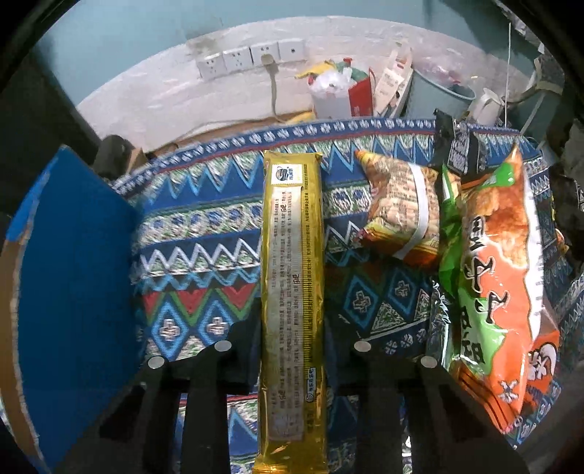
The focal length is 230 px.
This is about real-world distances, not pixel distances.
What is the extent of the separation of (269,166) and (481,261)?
0.14m

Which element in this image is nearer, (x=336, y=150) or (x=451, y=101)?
(x=336, y=150)

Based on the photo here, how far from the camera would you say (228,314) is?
0.498ft

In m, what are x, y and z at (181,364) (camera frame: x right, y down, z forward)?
(-0.040, 0.044, 0.068)

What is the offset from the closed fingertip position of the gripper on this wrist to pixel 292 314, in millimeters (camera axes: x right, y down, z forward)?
(1, -3, -31)

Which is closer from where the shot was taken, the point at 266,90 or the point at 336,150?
the point at 336,150

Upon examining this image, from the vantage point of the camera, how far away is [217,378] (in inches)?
2.38

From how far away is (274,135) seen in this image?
0.657 ft

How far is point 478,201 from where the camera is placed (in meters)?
0.09

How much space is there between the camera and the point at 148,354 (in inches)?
5.09

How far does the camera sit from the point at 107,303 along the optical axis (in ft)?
0.41

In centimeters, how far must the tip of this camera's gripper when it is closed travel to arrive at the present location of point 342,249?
6.9

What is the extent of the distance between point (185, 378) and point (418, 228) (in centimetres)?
15.9

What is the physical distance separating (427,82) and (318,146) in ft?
2.00

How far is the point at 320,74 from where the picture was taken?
48.1 centimetres

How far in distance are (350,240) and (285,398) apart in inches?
5.07

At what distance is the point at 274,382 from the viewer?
0.09 meters

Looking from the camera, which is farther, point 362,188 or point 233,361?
point 362,188

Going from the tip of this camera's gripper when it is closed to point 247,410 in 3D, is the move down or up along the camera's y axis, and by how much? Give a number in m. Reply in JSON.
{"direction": "down", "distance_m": 0.080}

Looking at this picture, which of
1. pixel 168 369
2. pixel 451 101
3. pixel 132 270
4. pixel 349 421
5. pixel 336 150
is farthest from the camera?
pixel 451 101

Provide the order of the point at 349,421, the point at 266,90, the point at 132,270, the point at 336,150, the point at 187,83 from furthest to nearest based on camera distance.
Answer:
1. the point at 266,90
2. the point at 187,83
3. the point at 336,150
4. the point at 132,270
5. the point at 349,421

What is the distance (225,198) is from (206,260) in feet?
0.19

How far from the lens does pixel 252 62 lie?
52.0 centimetres

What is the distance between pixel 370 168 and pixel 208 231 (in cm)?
14.0

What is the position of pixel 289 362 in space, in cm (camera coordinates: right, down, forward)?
(0.0, 5.3, 9.2)

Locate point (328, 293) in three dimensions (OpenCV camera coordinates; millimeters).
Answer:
(28, 35, 163)

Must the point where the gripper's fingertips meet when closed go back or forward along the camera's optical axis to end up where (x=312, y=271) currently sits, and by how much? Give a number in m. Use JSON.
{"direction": "back", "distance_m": 0.022}
